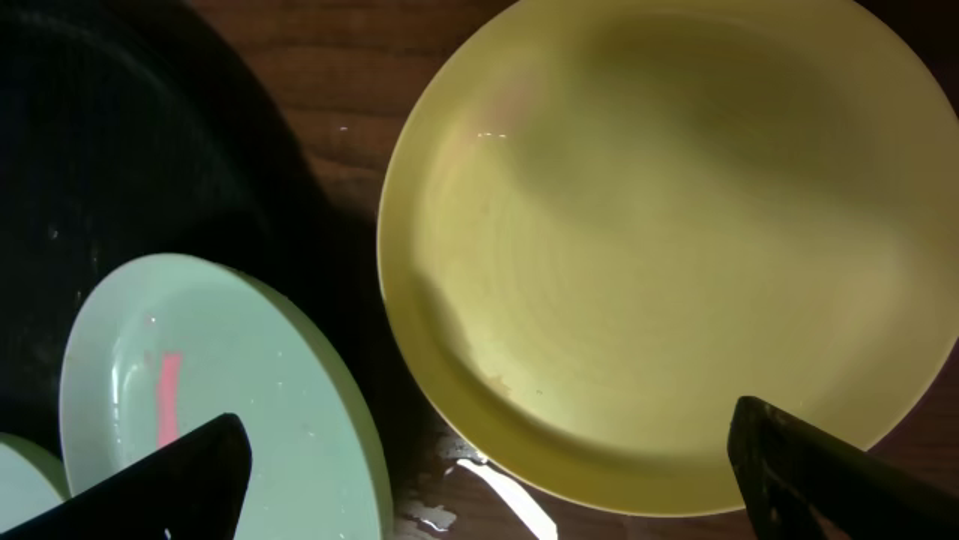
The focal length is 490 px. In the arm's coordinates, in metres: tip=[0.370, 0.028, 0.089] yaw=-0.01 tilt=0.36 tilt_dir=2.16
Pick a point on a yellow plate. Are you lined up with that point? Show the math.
Yellow plate: at (670, 218)
Where the gripper would land: (529, 325)
Error right in the image ≈ 0.050 m
Error up in the image ≈ 0.042 m
Image right, in the arm's axes = (cos(yaw), sin(yaw)) = (cos(-0.01), sin(-0.01)) = (1.000, -0.010)
Image up, in the arm's axes = (-sin(yaw), cos(yaw)) = (0.010, 1.000)
Move = error right * image right + error up * image up = 0.050 * (1.000, -0.010) + 0.042 * (0.010, 1.000) = (0.050, 0.042) m
New position = tip + move = (0.370, 0.028) + (0.050, 0.042) = (0.420, 0.070) m
Length of the move = sqrt(0.050^2 + 0.042^2) = 0.065 m
Lined up (within 0.02 m)? 0.065 >= 0.02, so no
